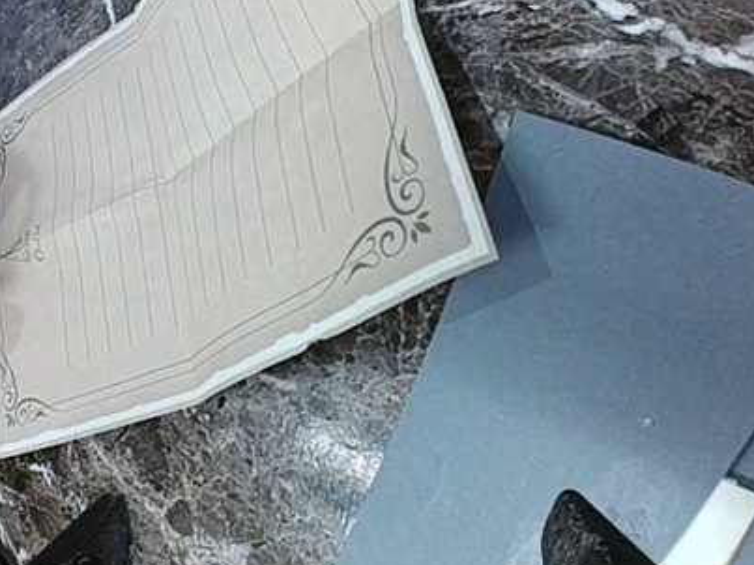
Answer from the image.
Relative to the camera, the white strip at (x=700, y=558) sits at a depth of 5 inches.
The lateral shift required before the jaws line up with the white strip at (x=700, y=558) is 3 inches right.
